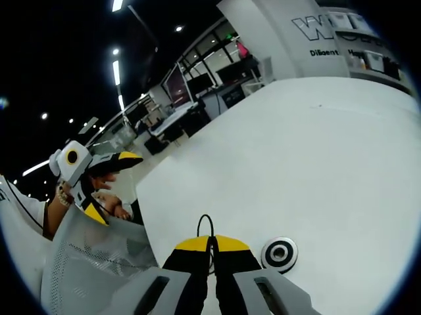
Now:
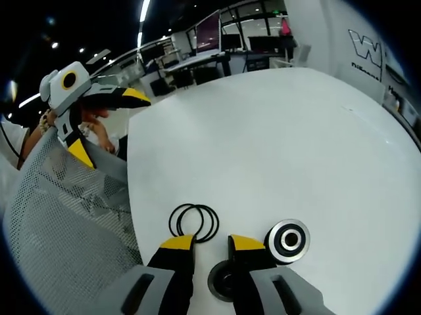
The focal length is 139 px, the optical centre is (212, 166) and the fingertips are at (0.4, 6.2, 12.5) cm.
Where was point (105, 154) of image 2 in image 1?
[123, 222]
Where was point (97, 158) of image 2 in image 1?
[115, 225]
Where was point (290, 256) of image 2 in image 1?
[278, 266]
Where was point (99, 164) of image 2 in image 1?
[119, 229]
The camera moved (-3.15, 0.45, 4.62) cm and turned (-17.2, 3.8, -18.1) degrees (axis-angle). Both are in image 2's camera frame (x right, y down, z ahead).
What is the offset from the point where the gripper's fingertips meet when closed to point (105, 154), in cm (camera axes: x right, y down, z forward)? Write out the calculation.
Same point in image 1: (123, 222)
Lens distortion: too large to triangulate
Depth by eye: about 22.6 cm
Right of the camera: about -22.1 cm
Down from the camera: about -2.5 cm
From the fingertips = (right, down, depth) - fingertips = (-22.1, -2.5, 22.6) - (0.4, 6.2, 12.5) = (-22.5, -8.7, 10.1) cm
Between the fingers? no
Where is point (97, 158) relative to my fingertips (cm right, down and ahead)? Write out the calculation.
Same point in image 1: (115, 225)
Lens distortion: too large to triangulate
Depth by eye: about 20.4 cm
Right of the camera: about -22.6 cm
Down from the camera: about -1.6 cm
From the fingertips = (right, down, depth) - fingertips = (-22.6, -1.6, 20.4) - (0.4, 6.2, 12.5) = (-23.0, -7.8, 7.9) cm
Between the fingers? no
